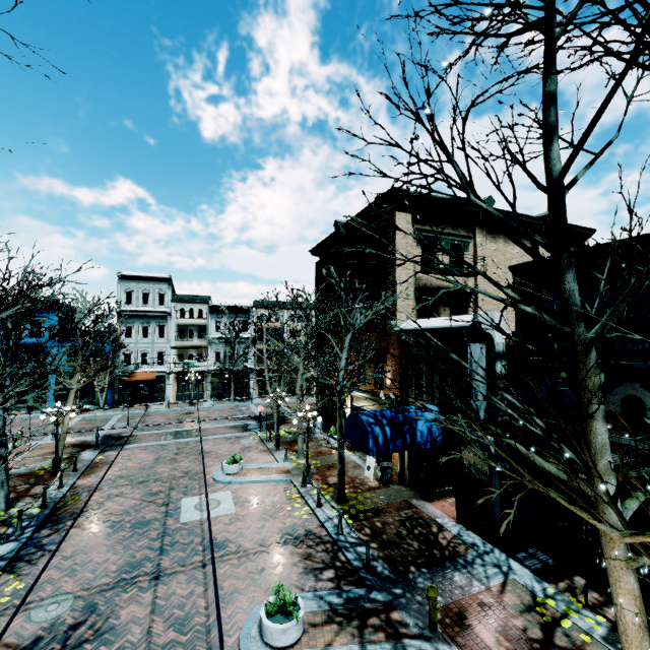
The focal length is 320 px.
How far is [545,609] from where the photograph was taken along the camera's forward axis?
27.1ft

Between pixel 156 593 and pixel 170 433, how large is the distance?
17.2 metres

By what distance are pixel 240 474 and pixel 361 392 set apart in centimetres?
767

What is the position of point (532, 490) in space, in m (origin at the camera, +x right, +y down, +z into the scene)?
(6.90, 5.48, 10.80)

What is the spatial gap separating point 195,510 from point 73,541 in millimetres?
3995

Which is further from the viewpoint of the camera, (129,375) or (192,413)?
(129,375)

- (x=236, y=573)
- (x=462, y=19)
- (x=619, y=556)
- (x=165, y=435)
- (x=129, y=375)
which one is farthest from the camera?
(x=129, y=375)

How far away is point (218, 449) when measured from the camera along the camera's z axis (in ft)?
68.6

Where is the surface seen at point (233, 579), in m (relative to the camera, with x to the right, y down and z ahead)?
(-2.69, 7.44, 9.51)

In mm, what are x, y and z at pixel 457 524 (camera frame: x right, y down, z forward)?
(4916, 7402, 12055)

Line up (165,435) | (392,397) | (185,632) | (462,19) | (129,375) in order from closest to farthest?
1. (462,19)
2. (185,632)
3. (392,397)
4. (165,435)
5. (129,375)

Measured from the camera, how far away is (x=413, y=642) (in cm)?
736

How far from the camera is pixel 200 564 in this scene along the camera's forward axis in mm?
10164

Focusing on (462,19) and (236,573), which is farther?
(236,573)

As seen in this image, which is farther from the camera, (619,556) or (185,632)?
(185,632)

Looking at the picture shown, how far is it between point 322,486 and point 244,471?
4485mm

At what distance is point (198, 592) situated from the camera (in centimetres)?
902

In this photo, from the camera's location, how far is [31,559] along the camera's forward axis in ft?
34.2

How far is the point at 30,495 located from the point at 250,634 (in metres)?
13.4

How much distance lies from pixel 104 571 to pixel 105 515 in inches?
150

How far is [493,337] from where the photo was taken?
10.9 m

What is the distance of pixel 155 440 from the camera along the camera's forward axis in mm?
22859

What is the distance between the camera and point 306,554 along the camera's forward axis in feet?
34.9
